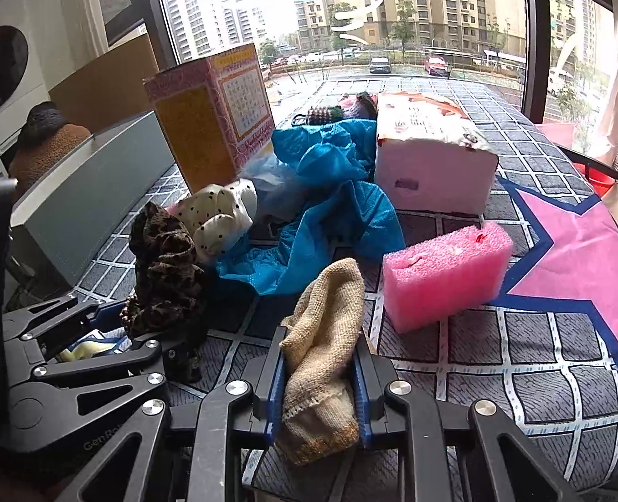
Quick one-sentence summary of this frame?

Black robot grippers are working over a cluttered, cloth-covered surface with boxes, fabric items and crumpled plastic, next to a window looking out on a street and buildings.

The crumpled blue plastic sheet located at (339, 205) is how far from the camera in inches? Format: JSON

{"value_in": 7.4}

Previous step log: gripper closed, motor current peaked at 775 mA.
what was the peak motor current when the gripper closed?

775 mA

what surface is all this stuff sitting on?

dark cloth with a light grid pattern

Tell me which of the pink foam block located at (445, 270) and the white-and-pink package located at (435, 163) sits nearer to the lens. Format: JSON

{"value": "pink foam block"}

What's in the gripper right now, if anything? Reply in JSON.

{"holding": "beige woven cloth item"}

